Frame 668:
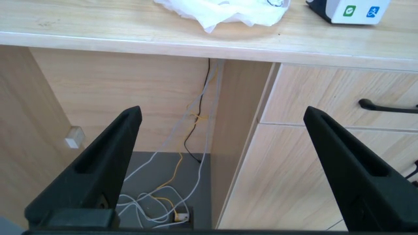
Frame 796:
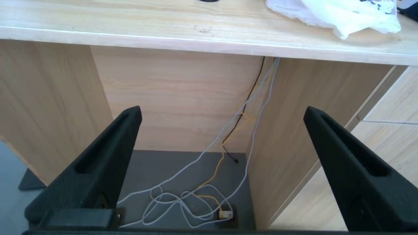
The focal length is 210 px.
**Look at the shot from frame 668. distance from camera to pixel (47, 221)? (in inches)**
roughly 2.5 in

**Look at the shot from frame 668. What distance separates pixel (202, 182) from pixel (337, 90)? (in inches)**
roughly 37.6 in

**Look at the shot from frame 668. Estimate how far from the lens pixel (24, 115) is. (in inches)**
roughly 31.5 in

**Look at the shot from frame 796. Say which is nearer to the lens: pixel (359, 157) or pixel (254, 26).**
pixel (359, 157)

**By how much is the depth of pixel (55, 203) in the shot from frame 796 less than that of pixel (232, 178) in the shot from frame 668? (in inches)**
20.5 in

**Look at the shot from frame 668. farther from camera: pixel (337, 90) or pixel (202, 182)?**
pixel (202, 182)

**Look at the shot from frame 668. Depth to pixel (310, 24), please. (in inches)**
roughly 14.8 in

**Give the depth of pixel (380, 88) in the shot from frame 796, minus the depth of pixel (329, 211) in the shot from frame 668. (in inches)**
-13.1 in

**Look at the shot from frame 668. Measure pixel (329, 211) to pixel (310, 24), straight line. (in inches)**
roughly 25.2 in

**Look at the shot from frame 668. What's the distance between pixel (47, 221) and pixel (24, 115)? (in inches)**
roughly 38.7 in

